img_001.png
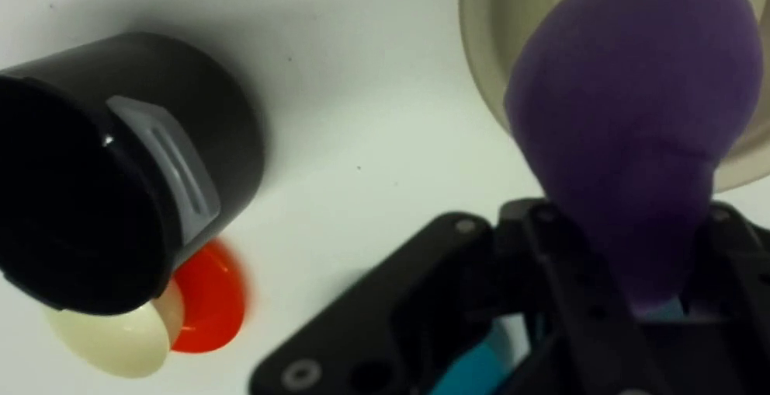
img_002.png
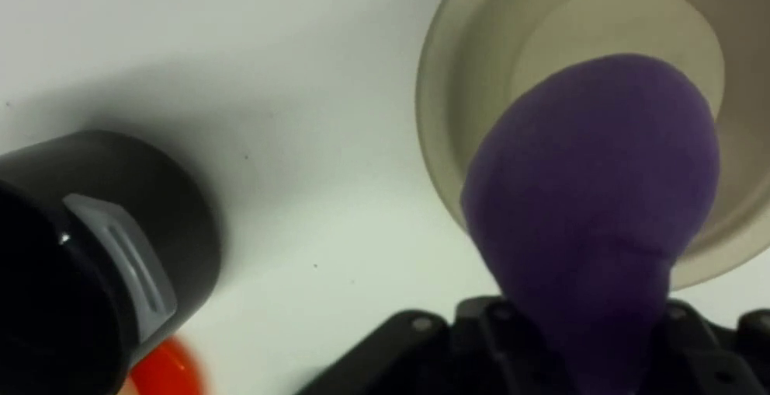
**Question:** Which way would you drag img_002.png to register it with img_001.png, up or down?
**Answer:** up

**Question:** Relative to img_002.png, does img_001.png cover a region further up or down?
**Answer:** down

